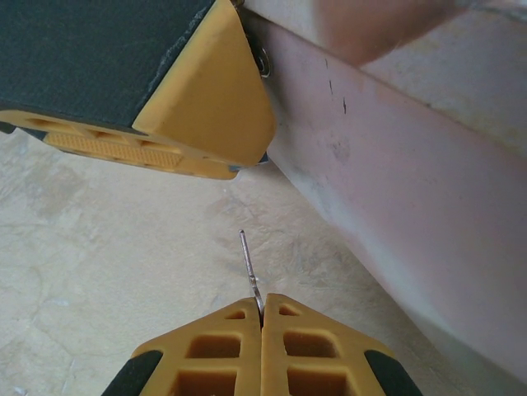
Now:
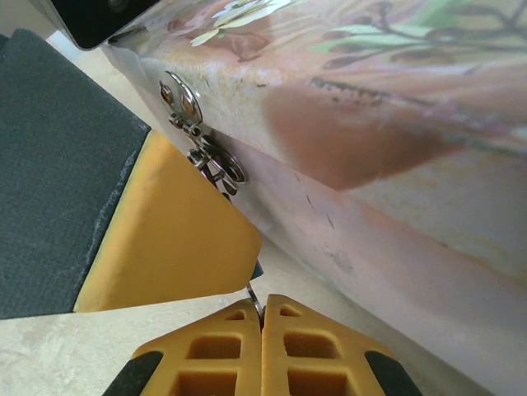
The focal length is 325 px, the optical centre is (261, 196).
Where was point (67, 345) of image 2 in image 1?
[87, 213]
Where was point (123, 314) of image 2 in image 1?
[139, 185]
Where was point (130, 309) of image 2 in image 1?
[146, 181]
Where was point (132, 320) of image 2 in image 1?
[149, 188]
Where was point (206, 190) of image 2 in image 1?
moved
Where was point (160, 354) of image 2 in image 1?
on the gripper
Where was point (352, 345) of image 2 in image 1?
on the gripper
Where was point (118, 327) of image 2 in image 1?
[136, 194]
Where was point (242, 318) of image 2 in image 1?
on the gripper
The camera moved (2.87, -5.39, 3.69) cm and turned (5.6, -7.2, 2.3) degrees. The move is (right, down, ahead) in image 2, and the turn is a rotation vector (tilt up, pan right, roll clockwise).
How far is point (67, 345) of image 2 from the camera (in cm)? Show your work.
Match in image 1: (87, 213)
Lens distortion: small
With the camera's turn undone = (87, 213) rotated by (-5.6, 7.2, -2.3) degrees = (136, 249)
Disparity in y = 249 - 345 = -96 px
Pixels from centre = 249 - 196 = 53 px
Depth = (focal length · move down - pixels from centre · move ahead) / disparity = (325 · (-5.39) - 53 · 3.69) / (-96) = (-1751.75 - 195.57) / (-96) = -1947.32 / (-96) = 20.3 cm
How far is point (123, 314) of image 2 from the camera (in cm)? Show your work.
Match in image 1: (139, 185)
Lens distortion: small
With the camera's turn undone = (139, 185) rotated by (-5.6, 7.2, -2.3) degrees = (184, 221)
Disparity in y = 221 - 314 = -93 px
Pixels from centre = 221 - 196 = 25 px
Depth = (focal length · move down - pixels from centre · move ahead) / disparity = (325 · (-5.39) - 25 · 3.69) / (-93) = (-1751.75 - 92.25) / (-93) = -1844 / (-93) = 19.8 cm
